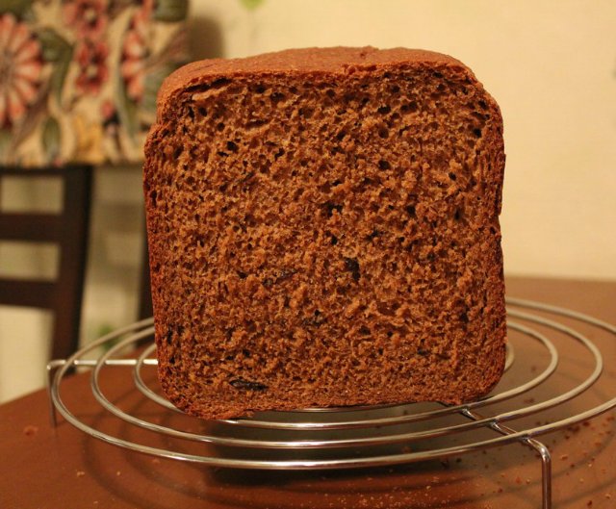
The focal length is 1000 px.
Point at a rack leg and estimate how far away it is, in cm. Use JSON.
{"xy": [49, 386], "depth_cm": 39.7}
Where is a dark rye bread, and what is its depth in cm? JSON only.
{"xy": [326, 233], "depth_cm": 36.1}
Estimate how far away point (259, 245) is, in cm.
36.1
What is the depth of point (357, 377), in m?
0.37
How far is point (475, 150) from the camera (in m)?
0.35
